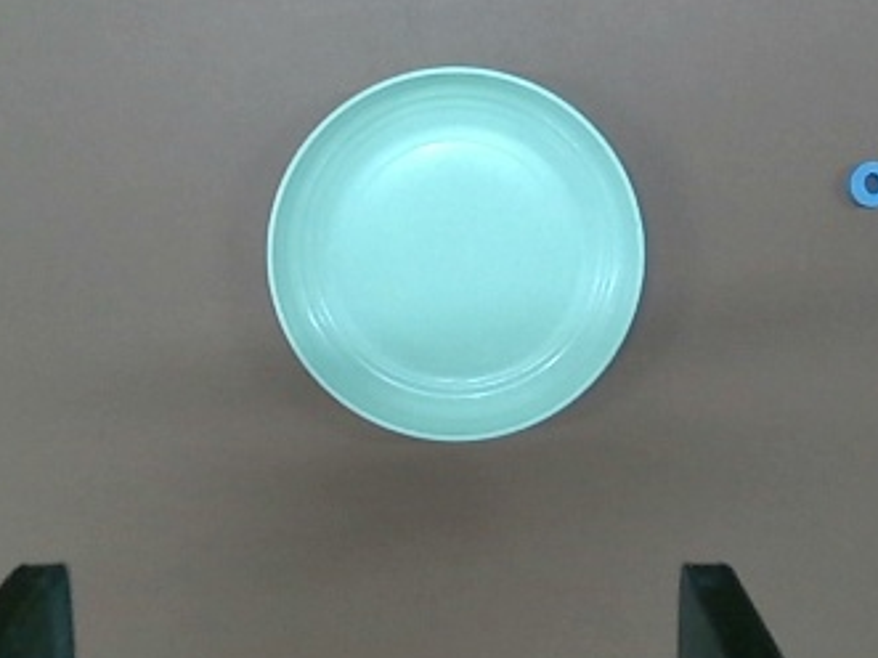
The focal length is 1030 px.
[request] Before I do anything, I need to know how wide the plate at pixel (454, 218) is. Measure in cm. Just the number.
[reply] 19.6
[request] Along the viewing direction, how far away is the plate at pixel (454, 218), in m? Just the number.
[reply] 0.559
